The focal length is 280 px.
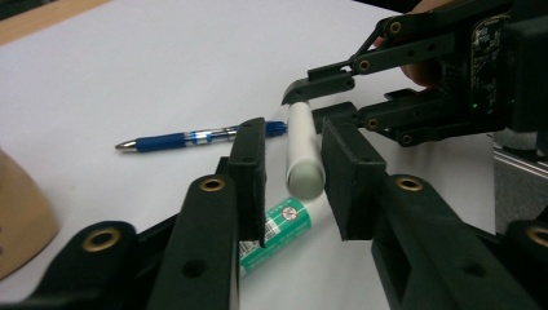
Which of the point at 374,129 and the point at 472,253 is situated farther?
the point at 374,129

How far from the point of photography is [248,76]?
30.2 cm

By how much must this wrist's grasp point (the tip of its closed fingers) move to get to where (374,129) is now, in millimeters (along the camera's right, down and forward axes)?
(49, -17, 53)

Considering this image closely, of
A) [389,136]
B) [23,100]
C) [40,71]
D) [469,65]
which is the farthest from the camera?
[40,71]

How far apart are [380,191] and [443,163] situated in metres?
0.206

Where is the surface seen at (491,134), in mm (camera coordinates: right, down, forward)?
(211, -20, 270)

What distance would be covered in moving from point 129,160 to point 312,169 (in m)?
0.183

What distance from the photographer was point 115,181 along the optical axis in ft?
0.689

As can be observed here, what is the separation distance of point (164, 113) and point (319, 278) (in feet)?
0.634

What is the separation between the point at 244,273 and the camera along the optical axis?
0.162m

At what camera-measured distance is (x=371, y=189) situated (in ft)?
0.252

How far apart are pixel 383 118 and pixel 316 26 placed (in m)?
0.274

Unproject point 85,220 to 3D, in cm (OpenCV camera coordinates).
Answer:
(-12.8, 4.4, 18.9)

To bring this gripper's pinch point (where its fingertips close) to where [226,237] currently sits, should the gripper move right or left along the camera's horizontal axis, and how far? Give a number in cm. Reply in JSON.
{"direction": "left", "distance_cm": 1.9}

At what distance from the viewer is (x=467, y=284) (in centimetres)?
4.4

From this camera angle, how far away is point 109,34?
0.336 m

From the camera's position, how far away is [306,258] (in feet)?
0.603

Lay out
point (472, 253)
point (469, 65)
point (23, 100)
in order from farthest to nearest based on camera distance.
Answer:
point (23, 100) → point (469, 65) → point (472, 253)

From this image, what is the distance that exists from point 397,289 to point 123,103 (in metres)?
0.273

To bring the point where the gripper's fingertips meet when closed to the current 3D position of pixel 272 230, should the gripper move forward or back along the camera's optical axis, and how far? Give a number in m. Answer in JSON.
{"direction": "forward", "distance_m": 0.058}

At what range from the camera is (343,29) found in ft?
1.268

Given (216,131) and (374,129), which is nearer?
(374,129)

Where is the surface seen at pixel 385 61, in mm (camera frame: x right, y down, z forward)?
(59, -50, 148)

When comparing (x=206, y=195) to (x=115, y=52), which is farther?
(x=115, y=52)

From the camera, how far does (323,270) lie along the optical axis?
18.0 centimetres

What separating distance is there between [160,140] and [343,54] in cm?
23.9

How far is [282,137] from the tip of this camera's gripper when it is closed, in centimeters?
14.1
